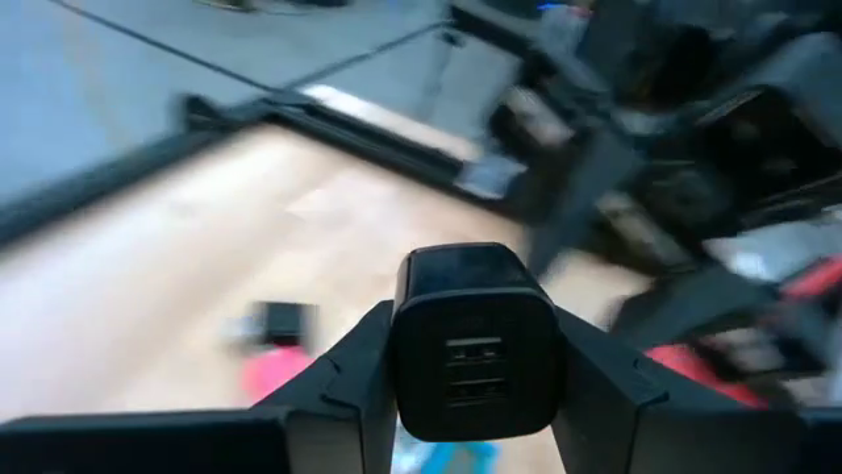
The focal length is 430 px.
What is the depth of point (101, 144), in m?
1.737
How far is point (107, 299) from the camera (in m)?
0.312
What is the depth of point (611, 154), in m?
0.168
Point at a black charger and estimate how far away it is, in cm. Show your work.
Pixel: (475, 340)
Edges: (391, 348), (559, 335)
Span in pixels = √((559 − 391)² + (348 − 335)²) = 169 px
True span ≈ 3.2 cm
Depth = focal length × true span / span in pixels = 430 × 3.2 / 169 = 8.1 cm
